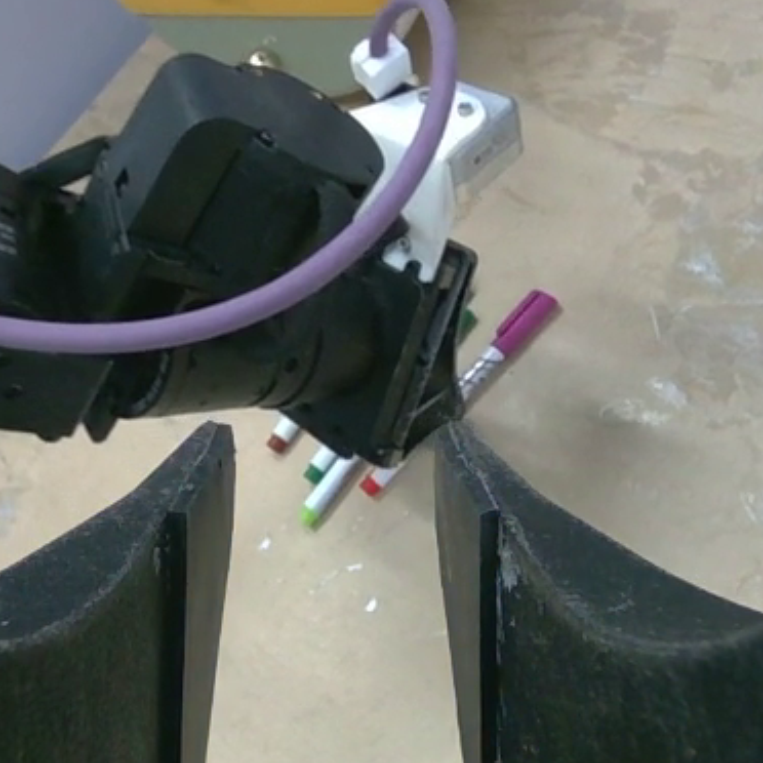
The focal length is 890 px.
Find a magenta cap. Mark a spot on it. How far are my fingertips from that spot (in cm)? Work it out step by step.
Where the fingertips would meet: at (333, 442), depth ≈ 15.0 cm
Magenta cap: at (534, 310), depth ≈ 46.2 cm
Ahead = object depth − fingertip depth = 46.2 − 15.0 = 31.2 cm
Right of the fingertips ≈ 10.1 cm
Down from the fingertips ≈ -3.5 cm
Total distance = √(ahead² + right² + down²) = √(31.2² + 10.1² + (-3.5)²) = 33.0 cm
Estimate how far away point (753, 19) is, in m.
0.512
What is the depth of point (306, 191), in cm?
25.1
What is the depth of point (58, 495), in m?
0.543
